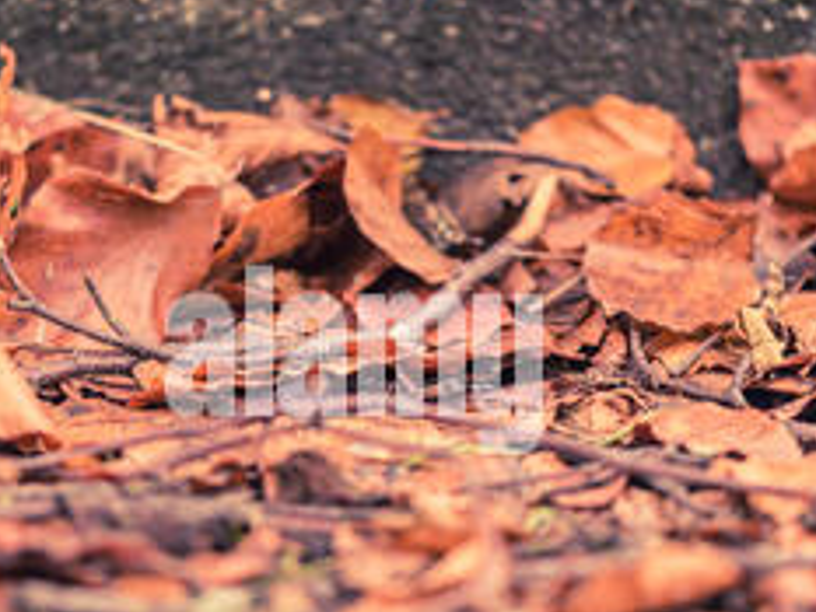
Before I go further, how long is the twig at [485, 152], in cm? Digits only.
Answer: 9.4
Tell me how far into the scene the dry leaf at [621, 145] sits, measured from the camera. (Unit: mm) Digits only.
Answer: 679
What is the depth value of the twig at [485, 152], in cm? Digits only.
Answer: 67.4
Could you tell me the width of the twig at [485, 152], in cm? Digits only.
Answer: 0.4
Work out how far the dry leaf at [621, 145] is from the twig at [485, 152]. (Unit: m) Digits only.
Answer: 0.043
